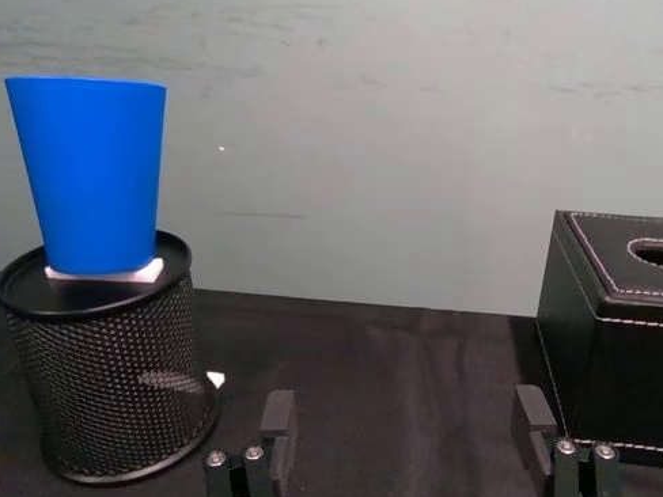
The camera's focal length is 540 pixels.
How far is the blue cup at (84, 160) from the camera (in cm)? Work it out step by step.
Actual size ≈ 8.1 cm
Edges: (84, 78), (84, 273)
Size in pixels = 273 - 78 = 195 px
Depth = focal length × actual size / size in pixels = 540 × 8.1 / 195 = 22.4 cm
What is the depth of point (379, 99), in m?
0.656
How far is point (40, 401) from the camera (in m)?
0.237
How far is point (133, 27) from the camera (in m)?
0.651
